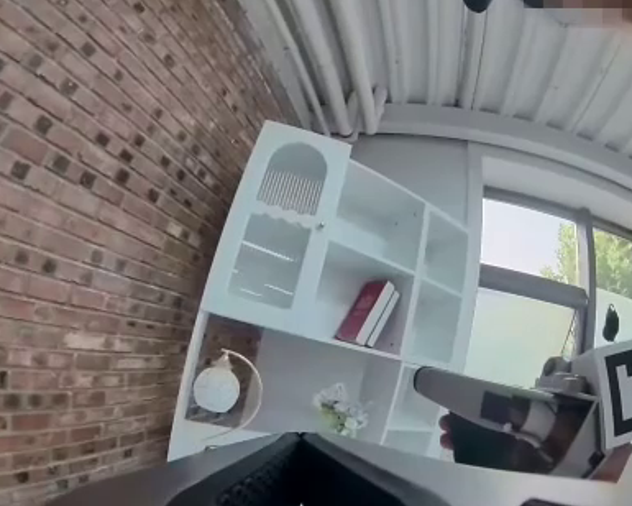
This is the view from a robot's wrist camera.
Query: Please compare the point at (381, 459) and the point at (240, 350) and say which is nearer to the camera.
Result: The point at (381, 459).
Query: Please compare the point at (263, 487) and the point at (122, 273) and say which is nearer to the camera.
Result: The point at (263, 487).
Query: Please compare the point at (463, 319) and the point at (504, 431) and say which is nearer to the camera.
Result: The point at (504, 431).
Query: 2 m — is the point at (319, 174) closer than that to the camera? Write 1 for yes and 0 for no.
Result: 1
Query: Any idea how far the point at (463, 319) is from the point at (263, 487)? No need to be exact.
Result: About 1.11 m.
